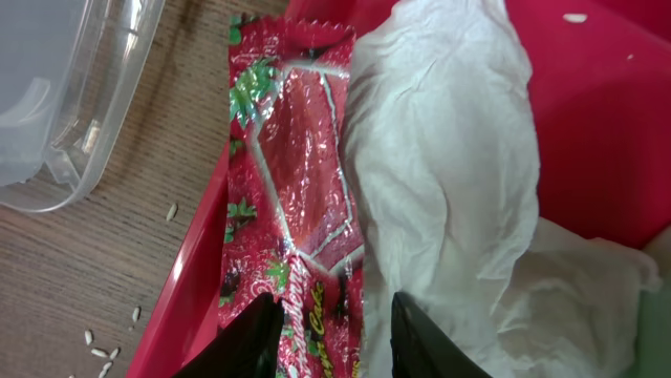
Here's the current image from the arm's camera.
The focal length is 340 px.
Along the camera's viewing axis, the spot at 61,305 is 140 mm out.
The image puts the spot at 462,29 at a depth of 99 mm.
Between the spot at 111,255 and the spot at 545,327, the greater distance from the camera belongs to the spot at 111,255.
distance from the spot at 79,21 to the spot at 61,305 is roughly 111 mm
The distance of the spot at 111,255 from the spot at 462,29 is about 150 mm.
